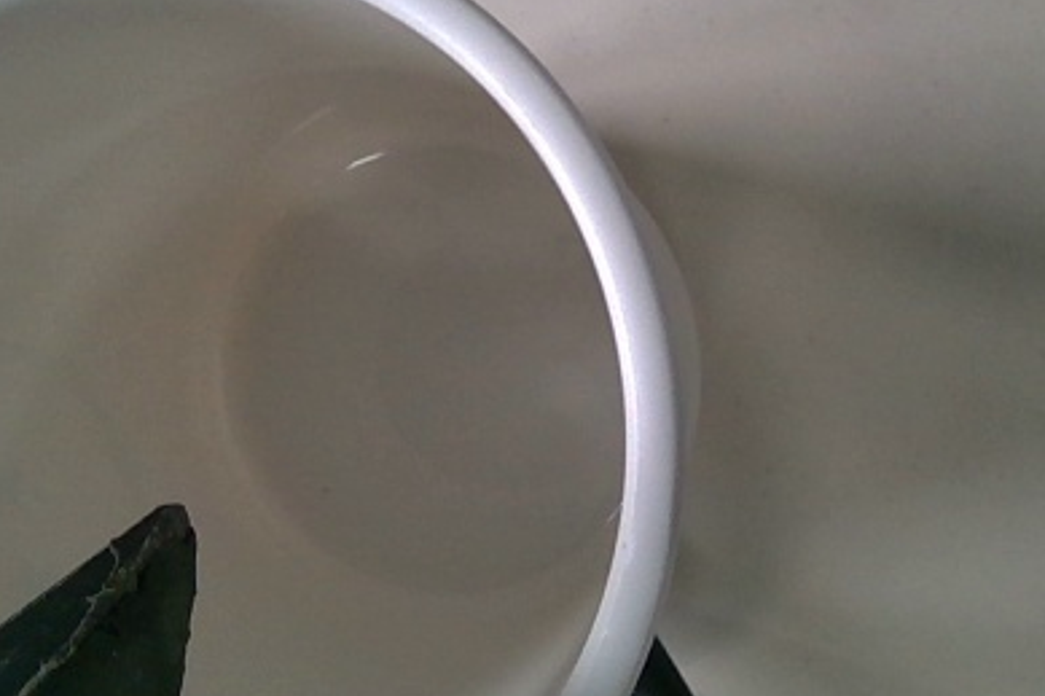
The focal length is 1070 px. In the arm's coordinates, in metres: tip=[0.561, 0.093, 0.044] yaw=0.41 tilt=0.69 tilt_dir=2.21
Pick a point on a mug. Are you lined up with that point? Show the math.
Mug: pixel (286, 162)
Spot straight below the gripper: (635, 543)
Error right in the image ≈ -0.064 m
Error up in the image ≈ 0.055 m
Image right, in the arm's axes = (cos(yaw), sin(yaw)) = (cos(0.41), sin(0.41)) = (0.917, 0.399)
Image up, in the arm's axes = (-sin(yaw), cos(yaw)) = (-0.399, 0.917)
Move = error right × image right + error up × image up = -0.064 × (0.917, 0.399) + 0.055 × (-0.399, 0.917) = (-0.081, 0.025) m
Target = tip + move = (0.561, 0.093) + (-0.081, 0.025) = (0.480, 0.118) m
Length of the move = √((-0.081)² + 0.025²) = 0.085 m
Lined up (within 0.02 m)? 0.085 ≥ 0.02, so no
